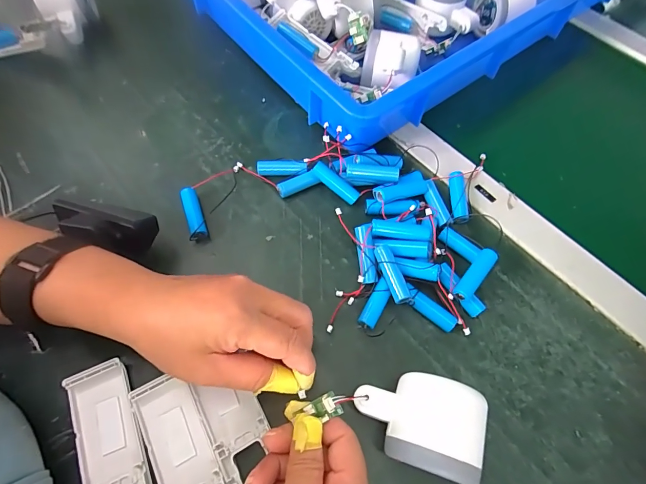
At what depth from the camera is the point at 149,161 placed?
0.357 m

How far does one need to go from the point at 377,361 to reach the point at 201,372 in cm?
13.8

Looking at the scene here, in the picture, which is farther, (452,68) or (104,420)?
(452,68)

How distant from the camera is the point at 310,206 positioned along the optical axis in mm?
345

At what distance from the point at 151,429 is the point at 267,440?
93 millimetres

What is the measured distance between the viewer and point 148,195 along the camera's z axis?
1.143 feet

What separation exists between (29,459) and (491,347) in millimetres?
329

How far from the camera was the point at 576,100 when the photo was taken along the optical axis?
0.527m

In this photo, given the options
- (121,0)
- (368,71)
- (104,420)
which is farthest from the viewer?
(121,0)

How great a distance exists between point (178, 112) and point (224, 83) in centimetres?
6.7

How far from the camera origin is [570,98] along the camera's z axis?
0.531 m

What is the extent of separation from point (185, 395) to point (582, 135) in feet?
1.997

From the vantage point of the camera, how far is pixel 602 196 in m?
0.541

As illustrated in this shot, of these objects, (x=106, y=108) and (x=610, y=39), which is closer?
(x=106, y=108)

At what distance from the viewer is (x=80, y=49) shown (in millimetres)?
428

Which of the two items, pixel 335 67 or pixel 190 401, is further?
pixel 335 67

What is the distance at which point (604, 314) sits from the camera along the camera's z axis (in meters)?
0.307

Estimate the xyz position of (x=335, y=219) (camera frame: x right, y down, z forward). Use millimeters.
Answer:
(11, -21, 338)

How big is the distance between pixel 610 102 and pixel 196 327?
0.622 metres

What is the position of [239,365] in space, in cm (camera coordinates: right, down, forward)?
(-5.2, 7.7, 22.2)

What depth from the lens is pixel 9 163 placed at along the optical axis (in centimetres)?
36.5

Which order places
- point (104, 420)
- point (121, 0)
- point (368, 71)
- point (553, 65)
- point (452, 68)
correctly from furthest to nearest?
point (553, 65) > point (121, 0) > point (368, 71) > point (452, 68) > point (104, 420)

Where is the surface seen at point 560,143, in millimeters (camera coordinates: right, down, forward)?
(360, -149, 539)
